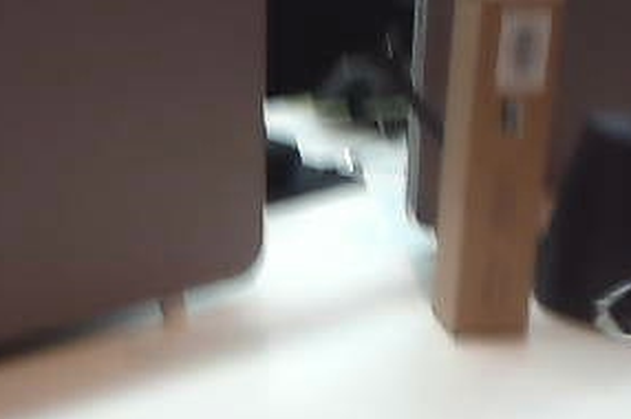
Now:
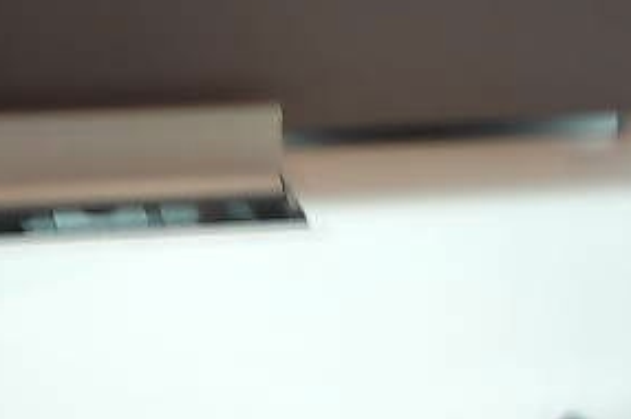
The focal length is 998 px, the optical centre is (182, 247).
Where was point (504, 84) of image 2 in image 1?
[54, 300]
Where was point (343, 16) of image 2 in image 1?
out of view
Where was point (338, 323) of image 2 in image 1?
out of view
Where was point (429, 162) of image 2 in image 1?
[0, 387]
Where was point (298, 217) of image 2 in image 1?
out of view
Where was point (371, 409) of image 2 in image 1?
out of view
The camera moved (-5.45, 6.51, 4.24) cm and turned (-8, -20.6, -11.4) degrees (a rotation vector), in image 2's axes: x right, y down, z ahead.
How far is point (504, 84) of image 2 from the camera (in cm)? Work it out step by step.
Same point in image 1: (54, 300)
Lens distortion: small
Without the rotation = (54, 300) rotated by (8, 20.6, 11.4) degrees = (422, 169)
Shift in y = 169 - 84 = 85 px
Pixels from centre = 169 - 247 = -78 px
Depth = (focal length * move down - pixels from centre * move ahead) / shift = (998 * 6.51 - (-78) * 4.24) / 85 = (6496.98 - (-330.72)) / 85 = 6827.7 / 85 = 80.3 cm
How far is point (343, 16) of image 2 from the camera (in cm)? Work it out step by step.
Same point in image 1: out of view, so can't triangulate
Depth by eye ~ 76.4 cm
